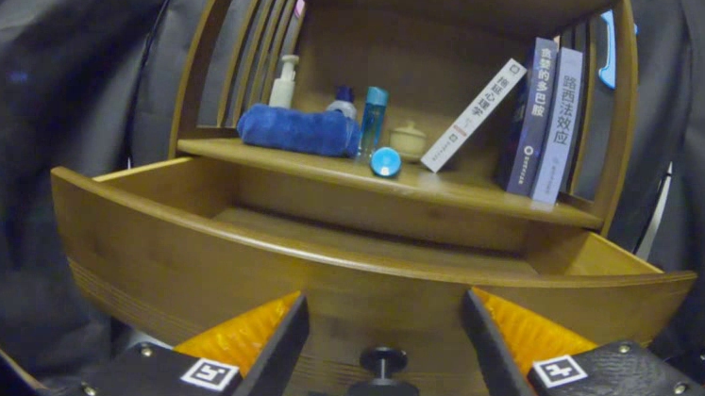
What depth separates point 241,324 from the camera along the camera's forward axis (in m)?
0.114

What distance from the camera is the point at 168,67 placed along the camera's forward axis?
0.583 metres

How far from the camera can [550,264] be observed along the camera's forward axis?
1.181 ft

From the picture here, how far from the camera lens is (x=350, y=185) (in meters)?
0.322

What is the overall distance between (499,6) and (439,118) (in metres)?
0.301

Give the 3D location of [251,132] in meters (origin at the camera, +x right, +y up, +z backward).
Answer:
(-0.136, 0.097, -0.387)

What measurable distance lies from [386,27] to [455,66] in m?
0.182

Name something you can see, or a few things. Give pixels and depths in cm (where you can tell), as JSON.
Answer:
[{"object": "countertop", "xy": [344, 174], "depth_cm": 32.2}, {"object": "white pump bottle", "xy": [285, 82], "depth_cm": 54.9}, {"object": "folded blue towel", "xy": [298, 128], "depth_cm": 40.5}, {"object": "tall blue bottle", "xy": [373, 120], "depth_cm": 54.9}, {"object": "drawer", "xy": [194, 272]}, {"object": "small cream jar", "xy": [408, 139], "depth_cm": 52.7}]

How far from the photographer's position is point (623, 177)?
0.884ft

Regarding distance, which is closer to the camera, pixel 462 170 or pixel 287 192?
pixel 287 192

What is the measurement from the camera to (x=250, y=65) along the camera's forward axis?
44.3 centimetres

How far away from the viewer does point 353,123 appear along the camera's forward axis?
44.3 cm

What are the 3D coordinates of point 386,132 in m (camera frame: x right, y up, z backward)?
(0.070, 0.157, -0.631)

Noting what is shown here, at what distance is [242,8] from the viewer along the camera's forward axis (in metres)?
0.593

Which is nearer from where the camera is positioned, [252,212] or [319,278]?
[319,278]

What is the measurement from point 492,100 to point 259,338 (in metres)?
0.472

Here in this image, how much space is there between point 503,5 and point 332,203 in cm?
50.9

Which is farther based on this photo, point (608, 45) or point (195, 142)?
point (608, 45)
